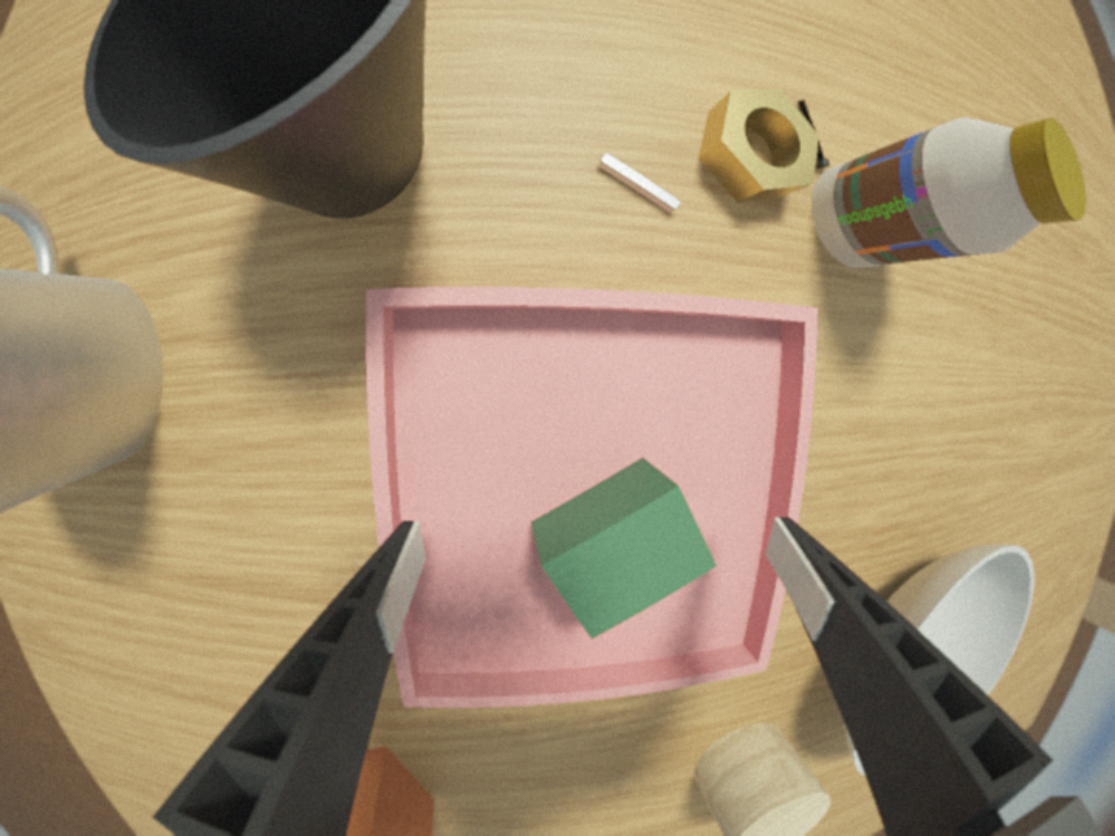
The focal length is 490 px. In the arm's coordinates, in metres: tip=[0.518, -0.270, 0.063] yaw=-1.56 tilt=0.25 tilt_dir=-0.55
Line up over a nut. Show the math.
Nut: pixel (775, 132)
Going straight down, the gripper lands at: (600, 540)
Error right in the image ≈ 0.076 m
Error up in the image ≈ 0.140 m
Image right, in the arm's axes = (cos(yaw), sin(yaw)) = (cos(-1.56), sin(-1.56)) = (0.011, -1.000)
Image up, in the arm's axes = (-sin(yaw), cos(yaw)) = (1.000, 0.011)
Move = error right × image right + error up × image up = 0.076 × (0.011, -1.000) + 0.140 × (1.000, 0.011) = (0.141, -0.074) m
Goal = tip + move = (0.518, -0.270) + (0.141, -0.074) = (0.659, -0.344) m
Length of the move = √(0.141² + (-0.074)²) = 0.159 m
Already lined up (within 0.02 m)? 0.159 ≥ 0.02, so no
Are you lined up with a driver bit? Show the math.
Driver bit: pixel (638, 183)
Going straight down, the gripper lands at: (600, 540)
Error right in the image ≈ 0.020 m
Error up in the image ≈ 0.111 m
Image right, in the arm's axes = (cos(yaw), sin(yaw)) = (cos(-1.56), sin(-1.56)) = (0.011, -1.000)
Image up, in the arm's axes = (-sin(yaw), cos(yaw)) = (1.000, 0.011)
Move = error right × image right + error up × image up = 0.020 × (0.011, -1.000) + 0.111 × (1.000, 0.011) = (0.111, -0.019) m
Goal = tip + move = (0.518, -0.270) + (0.111, -0.019) = (0.629, -0.289) m
Length of the move = √(0.111² + (-0.019)²) = 0.113 m
Lined up (within 0.02 m)? 0.113 ≥ 0.02, so no
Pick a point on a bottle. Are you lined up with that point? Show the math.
Bottle: pixel (948, 192)
Going straight down, the gripper lands at: (600, 540)
Error right in the image ≈ 0.099 m
Error up in the image ≈ 0.106 m
Image right, in the arm's axes = (cos(yaw), sin(yaw)) = (cos(-1.56), sin(-1.56)) = (0.011, -1.000)
Image up, in the arm's axes = (-sin(yaw), cos(yaw)) = (1.000, 0.011)
Move = error right × image right + error up × image up = 0.099 × (0.011, -1.000) + 0.106 × (1.000, 0.011) = (0.107, -0.098) m
Goal = tip + move = (0.518, -0.270) + (0.107, -0.098) = (0.625, -0.368) m
Length of the move = √(0.107² + (-0.098)²) = 0.145 m
Lined up (within 0.02 m)? 0.145 ≥ 0.02, so no
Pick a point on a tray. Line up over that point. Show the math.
Tray: pixel (558, 431)
Going straight down, the gripper lands at: (600, 540)
Error right in the image ≈ -0.008 m
Error up in the image ≈ 0.025 m
Image right, in the arm's axes = (cos(yaw), sin(yaw)) = (cos(-1.56), sin(-1.56)) = (0.011, -1.000)
Image up, in the arm's axes = (-sin(yaw), cos(yaw)) = (1.000, 0.011)
Move = error right × image right + error up × image up = -0.008 × (0.011, -1.000) + 0.025 × (1.000, 0.011) = (0.025, 0.008) m
Goal = tip + move = (0.518, -0.270) + (0.025, 0.008) = (0.543, -0.262) m
Length of the move = √(0.025² + 0.008²) = 0.026 m
Already lined up (within 0.02 m)? 0.026 ≥ 0.02, so no
